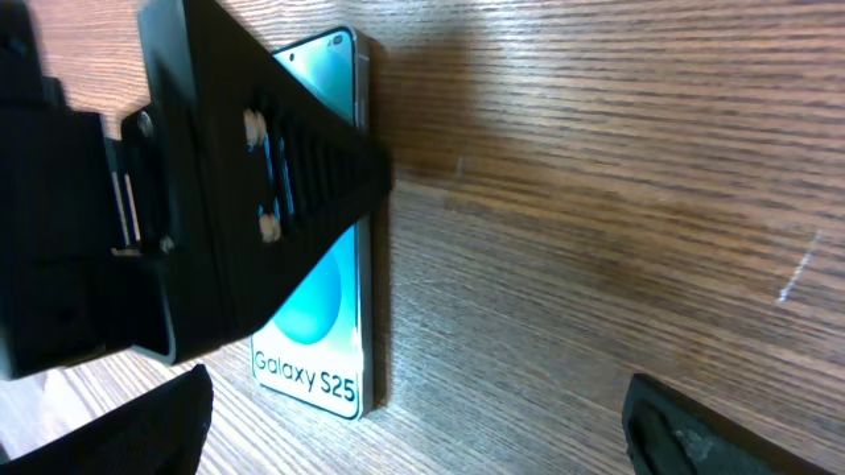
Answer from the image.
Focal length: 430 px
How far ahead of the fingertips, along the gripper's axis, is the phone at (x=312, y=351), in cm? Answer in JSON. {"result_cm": 6.4}
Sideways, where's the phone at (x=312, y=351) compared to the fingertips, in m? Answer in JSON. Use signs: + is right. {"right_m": -0.043}
